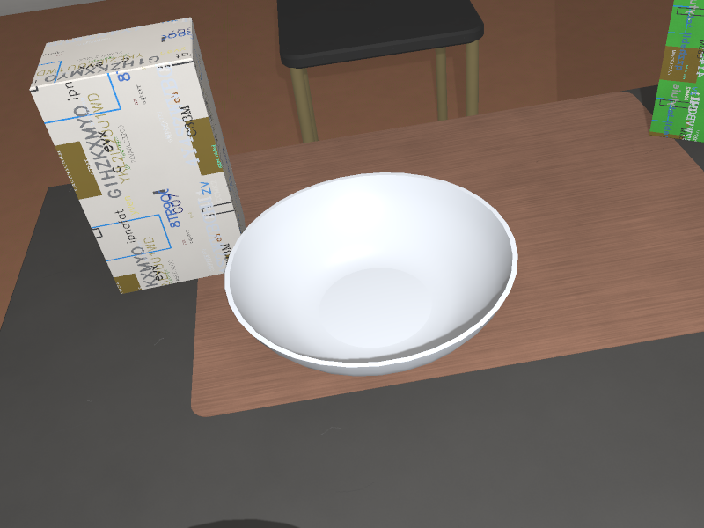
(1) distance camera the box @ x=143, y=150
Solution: 43.7 cm
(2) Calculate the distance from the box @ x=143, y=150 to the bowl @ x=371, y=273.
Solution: 16.8 cm
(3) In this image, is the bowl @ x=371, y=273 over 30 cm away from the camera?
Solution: yes
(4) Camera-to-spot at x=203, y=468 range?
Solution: 38.9 cm
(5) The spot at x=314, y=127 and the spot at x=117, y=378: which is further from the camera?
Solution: the spot at x=314, y=127
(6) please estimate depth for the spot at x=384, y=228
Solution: 50.2 cm
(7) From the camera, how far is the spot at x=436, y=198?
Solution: 48.8 cm
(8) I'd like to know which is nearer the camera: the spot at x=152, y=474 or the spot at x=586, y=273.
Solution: the spot at x=152, y=474
